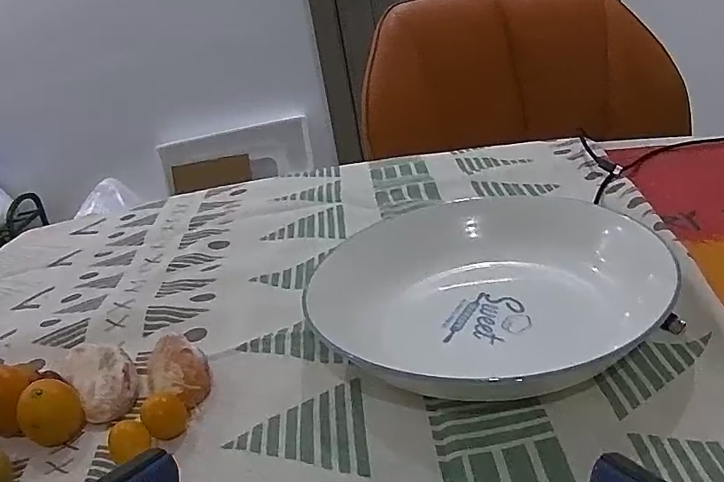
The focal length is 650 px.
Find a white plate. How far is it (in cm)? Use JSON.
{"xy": [470, 298], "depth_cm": 39.8}
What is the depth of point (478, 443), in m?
0.293
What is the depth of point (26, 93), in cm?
177.7
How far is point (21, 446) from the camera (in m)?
0.337
